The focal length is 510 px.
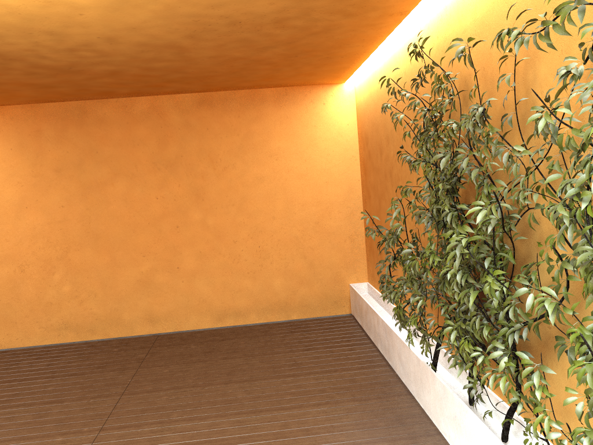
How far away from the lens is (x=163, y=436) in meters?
3.84

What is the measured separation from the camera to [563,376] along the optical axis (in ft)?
8.08

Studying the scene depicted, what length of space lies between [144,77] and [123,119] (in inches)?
49.2

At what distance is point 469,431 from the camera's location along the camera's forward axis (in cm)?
304

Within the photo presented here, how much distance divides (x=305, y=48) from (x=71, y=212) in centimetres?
368

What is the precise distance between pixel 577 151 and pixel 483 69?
4.43 ft

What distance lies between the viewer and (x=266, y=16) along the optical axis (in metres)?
3.64

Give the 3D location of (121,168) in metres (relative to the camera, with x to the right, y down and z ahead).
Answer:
(-2.18, -0.68, 6.42)

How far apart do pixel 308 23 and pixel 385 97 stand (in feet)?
4.99

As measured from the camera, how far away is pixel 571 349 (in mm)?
2127

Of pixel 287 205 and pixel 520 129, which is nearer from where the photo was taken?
pixel 520 129

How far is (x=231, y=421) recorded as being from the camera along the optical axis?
3.98 meters

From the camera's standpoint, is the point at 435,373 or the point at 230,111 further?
the point at 230,111

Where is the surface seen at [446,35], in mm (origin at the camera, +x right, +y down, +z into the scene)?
(1024, -1272, 3499)

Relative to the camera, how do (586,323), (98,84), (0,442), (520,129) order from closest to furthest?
(586,323)
(520,129)
(0,442)
(98,84)

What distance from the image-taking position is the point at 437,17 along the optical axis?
3.64m

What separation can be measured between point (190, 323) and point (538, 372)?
16.9 feet

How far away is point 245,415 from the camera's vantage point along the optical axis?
160 inches

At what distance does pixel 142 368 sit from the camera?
5.32 m

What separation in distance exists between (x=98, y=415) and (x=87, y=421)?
0.11m

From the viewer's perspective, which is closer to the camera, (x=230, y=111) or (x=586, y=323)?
(x=586, y=323)

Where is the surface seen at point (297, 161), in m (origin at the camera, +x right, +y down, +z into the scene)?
(0.02, -0.78, 6.60)

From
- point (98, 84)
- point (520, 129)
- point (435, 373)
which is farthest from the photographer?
point (98, 84)
